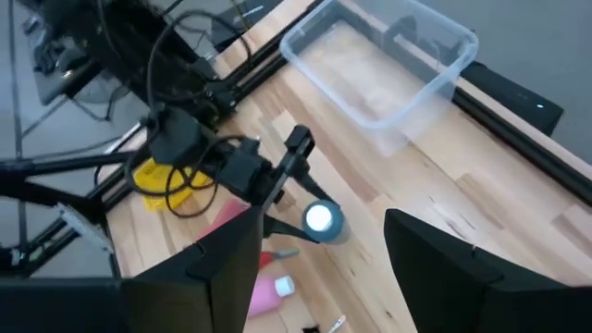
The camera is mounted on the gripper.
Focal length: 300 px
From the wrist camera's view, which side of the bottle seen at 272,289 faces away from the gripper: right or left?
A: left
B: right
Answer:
A
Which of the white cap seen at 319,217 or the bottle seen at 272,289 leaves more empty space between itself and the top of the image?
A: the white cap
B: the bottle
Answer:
B
